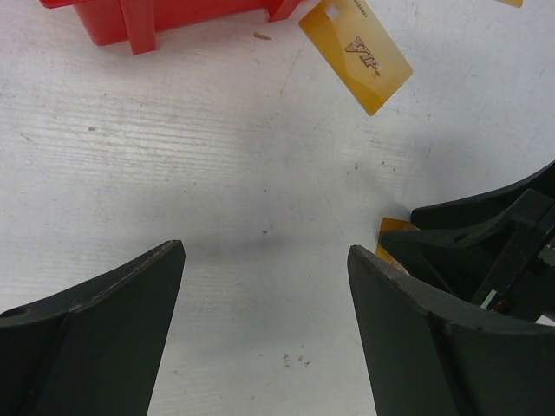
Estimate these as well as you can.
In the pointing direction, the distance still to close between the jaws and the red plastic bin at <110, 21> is 3.8 inches.
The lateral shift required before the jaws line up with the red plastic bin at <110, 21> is 3.1 inches to the left.
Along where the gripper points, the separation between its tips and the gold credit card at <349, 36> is 6.8 inches.
